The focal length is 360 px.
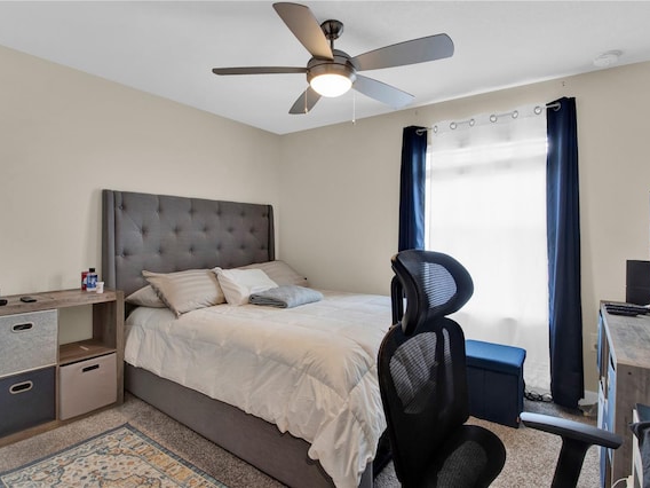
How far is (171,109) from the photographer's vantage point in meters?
3.22

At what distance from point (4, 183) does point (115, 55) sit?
111cm

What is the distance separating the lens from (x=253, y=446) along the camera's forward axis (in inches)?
76.3

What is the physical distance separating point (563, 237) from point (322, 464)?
90.7 inches

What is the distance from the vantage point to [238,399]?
1.96 meters

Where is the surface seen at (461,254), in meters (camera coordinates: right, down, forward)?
(1.20, 0.10, 3.11)

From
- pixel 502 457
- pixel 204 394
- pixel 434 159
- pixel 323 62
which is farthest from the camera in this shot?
pixel 434 159

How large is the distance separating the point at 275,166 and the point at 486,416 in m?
3.32

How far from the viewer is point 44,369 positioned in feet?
7.32

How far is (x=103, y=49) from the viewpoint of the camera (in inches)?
91.4

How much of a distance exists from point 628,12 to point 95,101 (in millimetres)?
3465

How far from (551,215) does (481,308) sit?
92 cm

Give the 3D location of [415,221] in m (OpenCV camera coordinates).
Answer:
(0.84, -0.21, 3.30)

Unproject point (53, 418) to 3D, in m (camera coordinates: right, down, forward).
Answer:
(-1.74, 1.12, 2.28)

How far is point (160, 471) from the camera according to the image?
192 centimetres

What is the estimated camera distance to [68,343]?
8.70ft

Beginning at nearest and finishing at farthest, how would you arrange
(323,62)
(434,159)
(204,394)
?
(323,62)
(204,394)
(434,159)

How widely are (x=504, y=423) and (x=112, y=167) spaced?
3.47 meters

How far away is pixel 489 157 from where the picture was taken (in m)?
2.98

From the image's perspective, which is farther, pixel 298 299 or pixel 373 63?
pixel 298 299

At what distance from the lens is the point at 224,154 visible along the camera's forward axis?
371cm

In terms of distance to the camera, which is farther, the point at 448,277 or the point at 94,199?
the point at 94,199

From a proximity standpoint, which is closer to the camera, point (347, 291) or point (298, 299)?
point (298, 299)
